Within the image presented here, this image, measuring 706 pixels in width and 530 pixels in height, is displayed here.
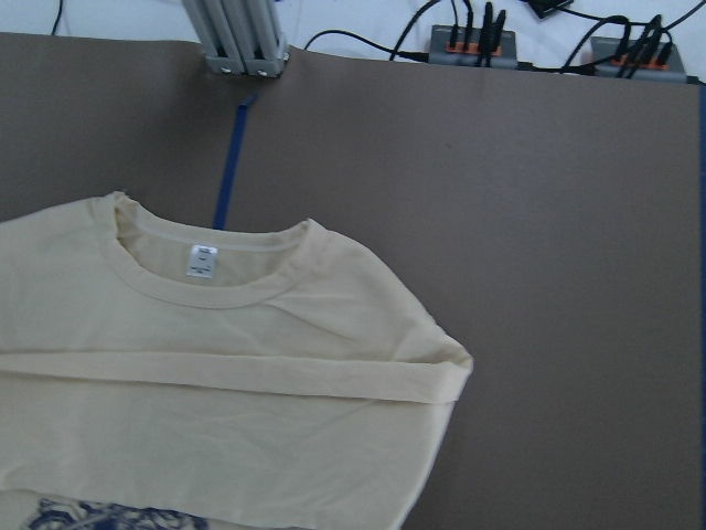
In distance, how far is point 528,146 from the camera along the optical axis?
0.437 meters

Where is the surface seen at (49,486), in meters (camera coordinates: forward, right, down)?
(0.377, -0.227, 0.166)

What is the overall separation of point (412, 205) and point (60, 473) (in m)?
0.340

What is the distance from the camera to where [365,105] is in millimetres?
451

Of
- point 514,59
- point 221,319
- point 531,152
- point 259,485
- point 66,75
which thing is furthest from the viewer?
point 514,59

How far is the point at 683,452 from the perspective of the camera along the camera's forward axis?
374 mm

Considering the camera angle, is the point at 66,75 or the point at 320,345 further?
the point at 66,75

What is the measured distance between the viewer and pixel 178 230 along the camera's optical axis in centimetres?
42.7

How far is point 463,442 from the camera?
1.255 feet

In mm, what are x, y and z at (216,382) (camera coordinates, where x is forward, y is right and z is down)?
(394, -106, 92)

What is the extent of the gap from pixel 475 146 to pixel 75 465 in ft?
1.331

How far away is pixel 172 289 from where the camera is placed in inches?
16.33

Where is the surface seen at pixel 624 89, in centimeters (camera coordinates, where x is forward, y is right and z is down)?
(44.7, 23.7, -15.2)

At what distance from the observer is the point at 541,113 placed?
1.457 ft

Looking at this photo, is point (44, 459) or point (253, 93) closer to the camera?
point (44, 459)

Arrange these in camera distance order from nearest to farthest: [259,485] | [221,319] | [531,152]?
[259,485], [221,319], [531,152]

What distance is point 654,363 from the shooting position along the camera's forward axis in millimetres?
390

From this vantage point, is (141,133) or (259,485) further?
(141,133)

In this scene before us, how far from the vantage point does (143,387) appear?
0.396 metres

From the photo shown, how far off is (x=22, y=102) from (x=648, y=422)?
592 mm

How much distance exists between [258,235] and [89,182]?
15.8cm

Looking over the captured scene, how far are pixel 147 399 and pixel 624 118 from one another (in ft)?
1.503

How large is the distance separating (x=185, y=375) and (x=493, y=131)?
1.065ft
